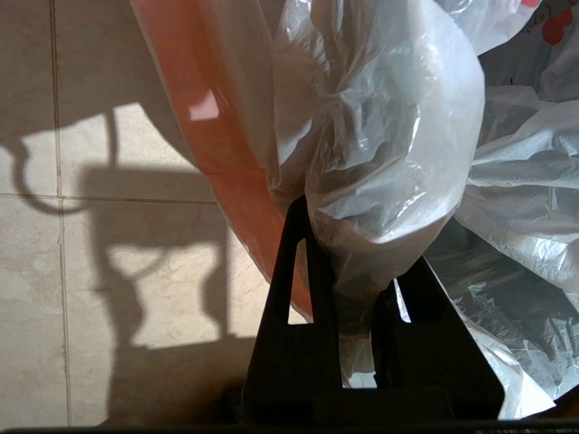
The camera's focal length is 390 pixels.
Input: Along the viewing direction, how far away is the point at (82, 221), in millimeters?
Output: 349 mm
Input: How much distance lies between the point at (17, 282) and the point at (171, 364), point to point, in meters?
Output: 0.199 m
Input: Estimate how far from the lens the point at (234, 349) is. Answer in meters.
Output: 0.503 m
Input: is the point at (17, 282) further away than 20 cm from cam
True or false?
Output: true
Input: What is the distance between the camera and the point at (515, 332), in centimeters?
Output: 18.3 cm
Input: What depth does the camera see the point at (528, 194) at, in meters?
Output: 0.173 m
